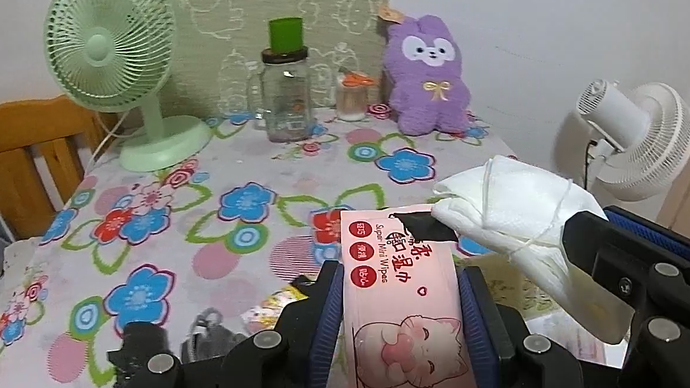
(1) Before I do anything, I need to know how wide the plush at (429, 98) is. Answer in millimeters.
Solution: 116 millimeters
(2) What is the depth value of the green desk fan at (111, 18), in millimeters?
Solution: 303 millimeters
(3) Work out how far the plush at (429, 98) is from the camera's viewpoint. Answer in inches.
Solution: 22.3 inches
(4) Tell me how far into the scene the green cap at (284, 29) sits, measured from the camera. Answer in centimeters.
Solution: 47.0 centimeters
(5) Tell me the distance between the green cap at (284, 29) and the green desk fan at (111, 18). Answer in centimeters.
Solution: 25.0 centimeters
